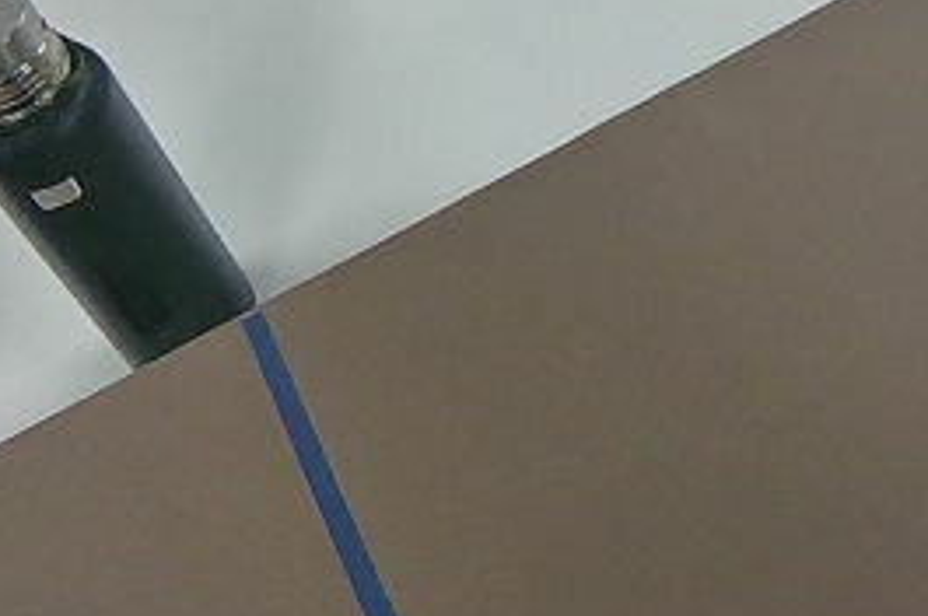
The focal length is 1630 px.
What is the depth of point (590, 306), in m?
0.66
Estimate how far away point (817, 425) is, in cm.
60.0
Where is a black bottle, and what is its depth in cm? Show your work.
Pixel: (47, 124)
Edge pixels: (6, 212), (141, 124)
Size in pixels = sqrt((141 - 6)**2 + (212 - 124)**2) = 161 px
True size ~ 6.5 cm
Depth = focal length * true size / size in pixels = 1630 * 6.5 / 161 = 65.8 cm
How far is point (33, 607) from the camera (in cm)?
61.9
